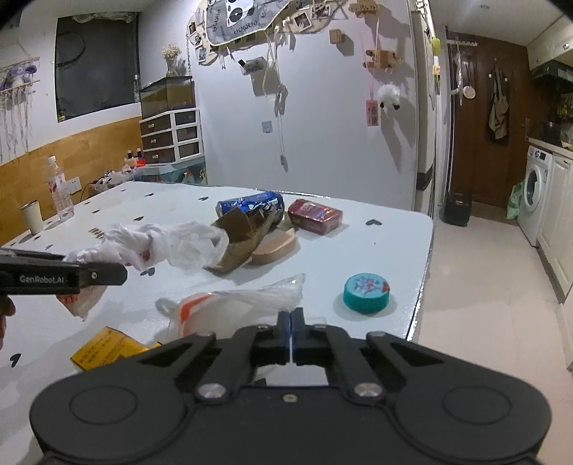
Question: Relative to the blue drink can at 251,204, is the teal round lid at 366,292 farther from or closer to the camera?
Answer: Closer.

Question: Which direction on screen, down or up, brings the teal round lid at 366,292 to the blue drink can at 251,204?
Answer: Up.

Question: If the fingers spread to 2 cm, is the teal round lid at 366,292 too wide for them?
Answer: Yes.

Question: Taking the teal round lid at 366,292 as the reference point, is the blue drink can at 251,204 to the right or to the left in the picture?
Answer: Left.

